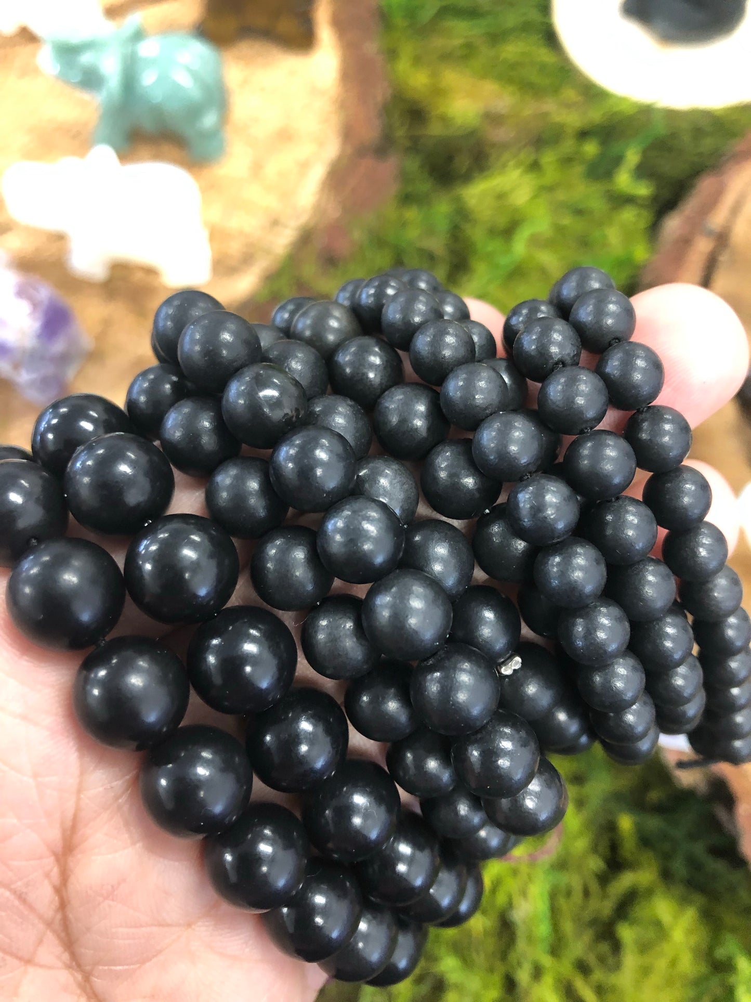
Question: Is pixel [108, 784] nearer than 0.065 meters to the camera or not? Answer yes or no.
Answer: no

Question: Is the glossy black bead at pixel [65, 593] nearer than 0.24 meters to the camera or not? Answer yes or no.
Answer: yes

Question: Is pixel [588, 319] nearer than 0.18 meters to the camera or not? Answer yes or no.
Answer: yes

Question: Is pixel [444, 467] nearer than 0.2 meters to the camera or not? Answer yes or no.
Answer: yes

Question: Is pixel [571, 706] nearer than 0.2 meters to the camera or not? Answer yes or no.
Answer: yes

